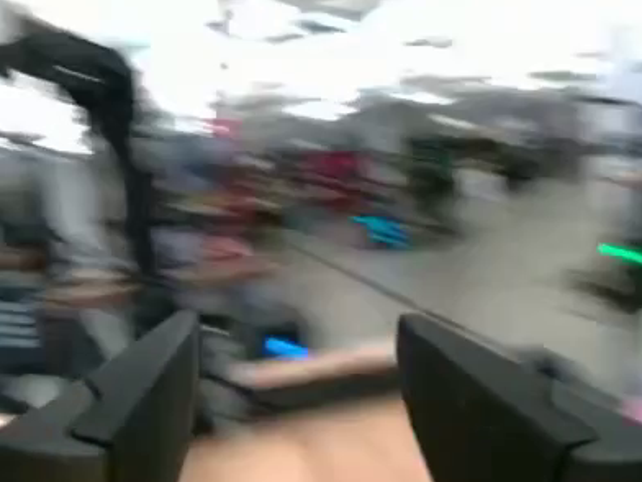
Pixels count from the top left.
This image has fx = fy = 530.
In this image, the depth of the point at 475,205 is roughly 4.9 metres.
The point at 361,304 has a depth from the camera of 4.2 metres.
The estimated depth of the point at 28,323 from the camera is 1.8 metres.
